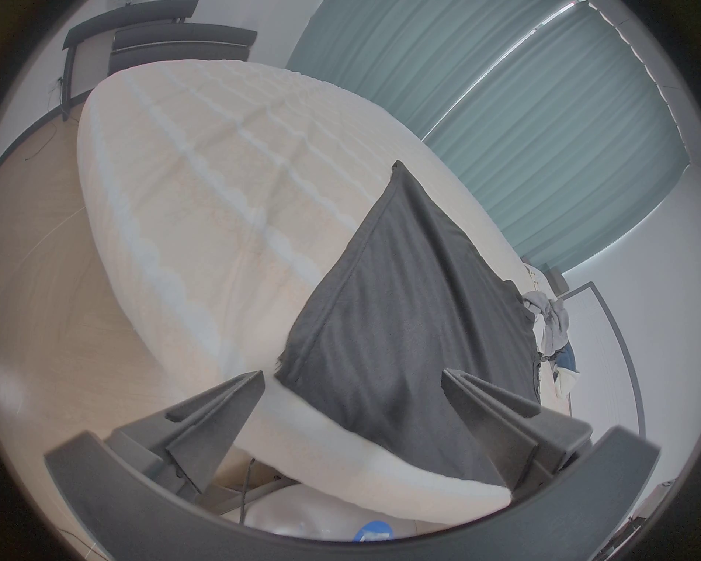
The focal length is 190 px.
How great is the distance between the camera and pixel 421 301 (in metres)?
0.180

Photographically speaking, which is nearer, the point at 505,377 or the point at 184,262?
the point at 184,262

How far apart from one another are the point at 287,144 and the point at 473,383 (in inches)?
11.03

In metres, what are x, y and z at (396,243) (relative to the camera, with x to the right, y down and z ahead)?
(0.049, -0.040, 0.202)

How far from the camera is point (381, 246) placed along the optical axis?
186 mm

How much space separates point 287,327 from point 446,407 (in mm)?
145

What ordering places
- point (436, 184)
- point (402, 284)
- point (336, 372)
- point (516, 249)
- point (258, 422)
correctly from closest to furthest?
point (258, 422), point (336, 372), point (402, 284), point (436, 184), point (516, 249)

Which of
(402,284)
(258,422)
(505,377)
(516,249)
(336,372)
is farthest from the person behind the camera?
(516,249)

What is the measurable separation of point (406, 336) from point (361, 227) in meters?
0.114

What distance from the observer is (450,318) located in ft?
0.642

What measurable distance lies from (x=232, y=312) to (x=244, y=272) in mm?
27

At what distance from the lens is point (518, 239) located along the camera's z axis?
1.306 meters

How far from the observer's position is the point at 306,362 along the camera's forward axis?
10.2cm

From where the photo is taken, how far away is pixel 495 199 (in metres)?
1.224

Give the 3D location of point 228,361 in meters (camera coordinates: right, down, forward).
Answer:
(-0.063, 0.041, 0.084)

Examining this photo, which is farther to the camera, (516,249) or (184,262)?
(516,249)

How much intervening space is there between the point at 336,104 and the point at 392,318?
1.972 ft

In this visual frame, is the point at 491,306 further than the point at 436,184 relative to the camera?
No

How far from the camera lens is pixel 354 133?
1.138ft

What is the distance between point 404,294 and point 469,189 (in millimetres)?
1609

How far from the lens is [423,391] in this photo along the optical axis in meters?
0.131

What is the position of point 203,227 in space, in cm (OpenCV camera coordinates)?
(-9.9, -3.6, 10.7)

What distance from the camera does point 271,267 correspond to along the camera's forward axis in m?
0.119
